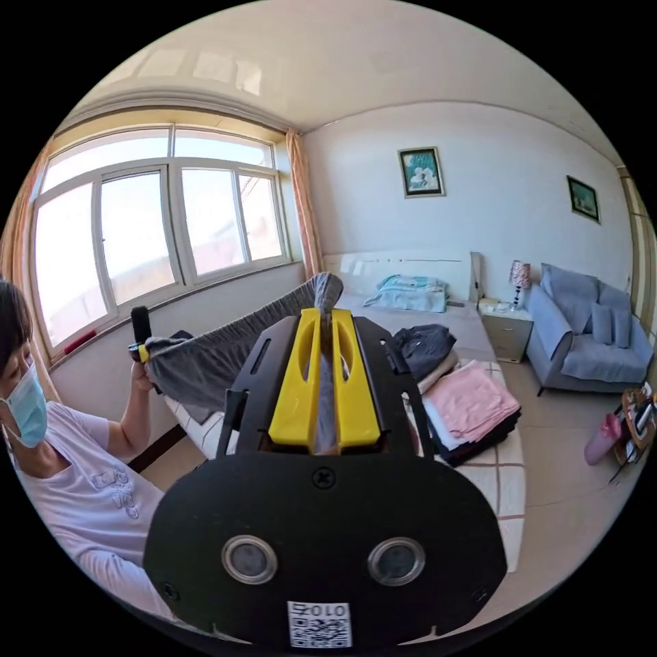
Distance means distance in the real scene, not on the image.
As the crow flies, the spot at pixel (224, 295) to the spot at pixel (359, 217) is 5.5 feet.
The range from the camera to the spot at pixel (359, 217) is 6.3 feet.
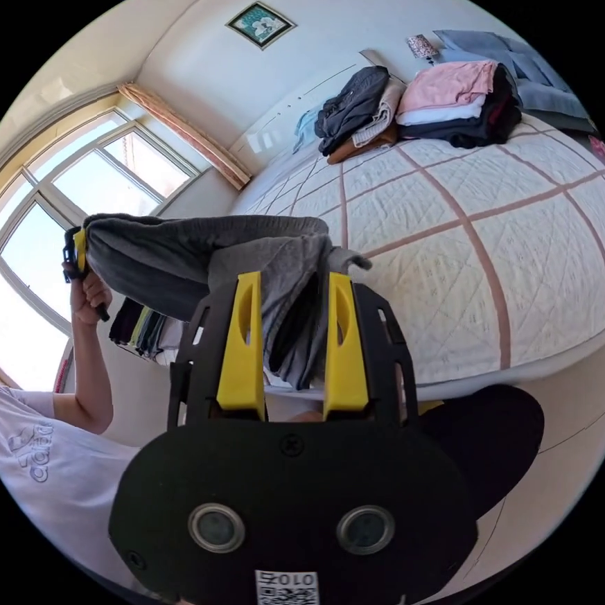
As the crow flies, the spot at pixel (361, 152) to the spot at pixel (236, 194) is 5.8 feet.
The range from the camera to the spot at pixel (453, 223) is 0.6 feet.
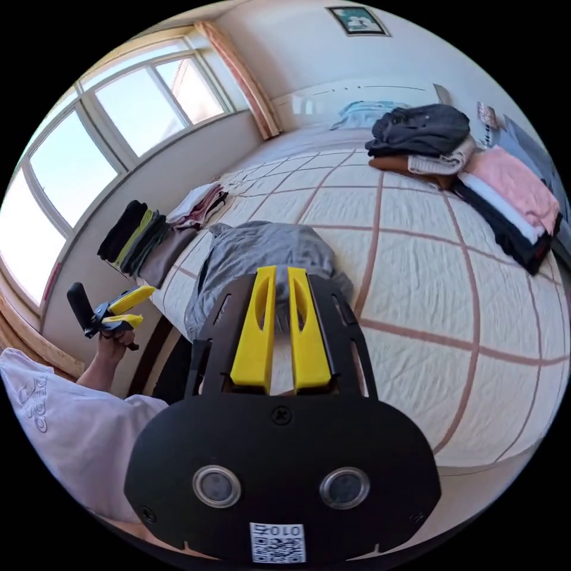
As the crow flies, the spot at pixel (151, 220) to the spot at pixel (307, 381) is 3.2 feet.
The range from the camera to the spot at pixel (282, 211) is 1.4 feet.
